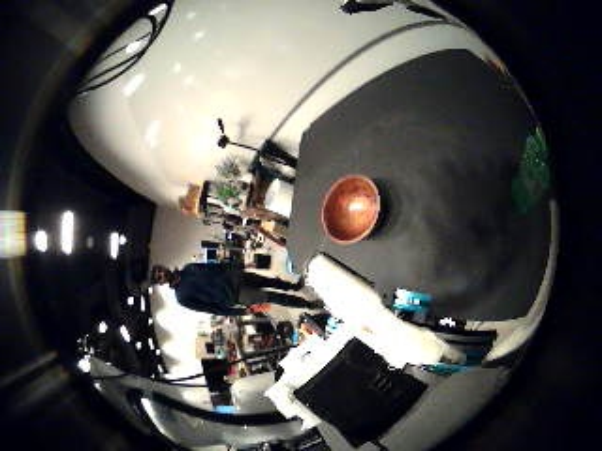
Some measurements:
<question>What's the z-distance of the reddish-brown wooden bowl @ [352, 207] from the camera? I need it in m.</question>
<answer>roughly 0.450 metres</answer>
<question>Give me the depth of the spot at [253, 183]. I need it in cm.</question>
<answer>roughly 145.9 centimetres</answer>
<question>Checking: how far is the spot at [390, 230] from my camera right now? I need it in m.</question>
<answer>roughly 0.350 metres</answer>
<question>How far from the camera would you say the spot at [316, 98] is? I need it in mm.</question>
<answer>roughly 671 millimetres</answer>
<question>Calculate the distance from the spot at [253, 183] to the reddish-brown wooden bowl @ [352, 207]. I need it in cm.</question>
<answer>roughly 125.9 centimetres</answer>
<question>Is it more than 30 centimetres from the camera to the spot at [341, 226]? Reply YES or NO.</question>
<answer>YES</answer>
